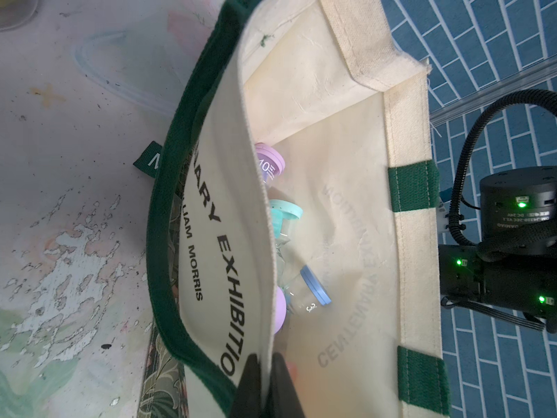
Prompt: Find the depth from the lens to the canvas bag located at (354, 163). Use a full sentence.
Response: In camera coordinates, the canvas bag located at (354, 163) has a depth of 241 mm.

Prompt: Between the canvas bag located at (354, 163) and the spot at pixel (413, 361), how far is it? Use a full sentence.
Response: The direct distance between the spot at pixel (413, 361) and the canvas bag located at (354, 163) works out to 180 mm.

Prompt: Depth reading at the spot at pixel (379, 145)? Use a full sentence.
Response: The spot at pixel (379, 145) has a depth from the camera of 220 mm.

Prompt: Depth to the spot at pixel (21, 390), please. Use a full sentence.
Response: The distance from the camera to the spot at pixel (21, 390) is 173 mm.

